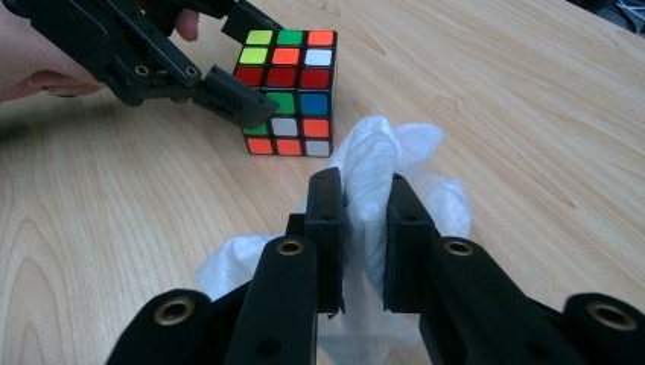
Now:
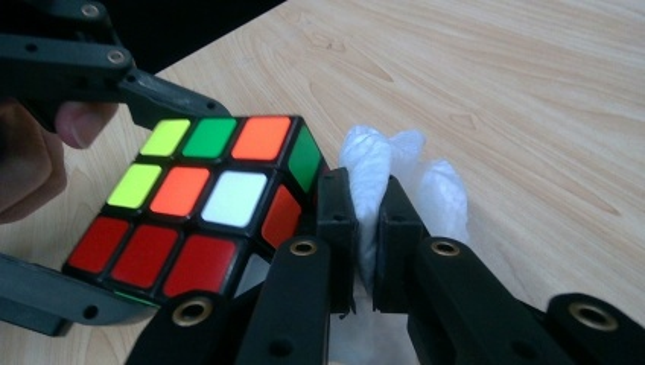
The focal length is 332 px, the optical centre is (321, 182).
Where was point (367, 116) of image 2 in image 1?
[356, 83]
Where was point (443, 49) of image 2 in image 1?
[436, 33]
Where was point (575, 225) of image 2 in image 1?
[538, 212]
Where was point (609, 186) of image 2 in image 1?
[569, 181]
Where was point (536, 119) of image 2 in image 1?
[514, 113]
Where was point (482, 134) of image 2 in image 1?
[465, 119]
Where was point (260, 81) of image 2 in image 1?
hidden
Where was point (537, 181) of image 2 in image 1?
[510, 169]
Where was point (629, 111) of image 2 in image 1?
[591, 120]
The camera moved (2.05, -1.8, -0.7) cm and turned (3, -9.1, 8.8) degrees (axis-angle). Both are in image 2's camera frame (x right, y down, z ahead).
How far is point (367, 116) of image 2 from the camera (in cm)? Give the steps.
Match in image 1: (356, 83)
Lens distortion: small
With the camera's turn undone = (356, 83) rotated by (-3, 9.1, -8.8) degrees = (395, 91)
Disparity in x = 395 - 367 = 28 px
Pixels from centre = 395 - 321 = 74 px
Depth = (focal length * move right - pixels from centre * move ahead) / disparity = (332 * 2.05 - 74 * (-0.7)) / 28 = (680.6 - (-51.8)) / 28 = 732.4 / 28 = 26.2 cm
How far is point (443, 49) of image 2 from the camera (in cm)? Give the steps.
Match in image 1: (436, 33)
Lens distortion: small
With the camera's turn undone = (436, 33) rotated by (-3, 9.1, -8.8) degrees = (470, 24)
Disparity in x = 470 - 443 = 27 px
Pixels from centre = 470 - 321 = 149 px
Depth = (focal length * move right - pixels from centre * move ahead) / disparity = (332 * 2.05 - 149 * (-0.7)) / 27 = (680.6 - (-104.3)) / 27 = 784.9 / 27 = 29.1 cm
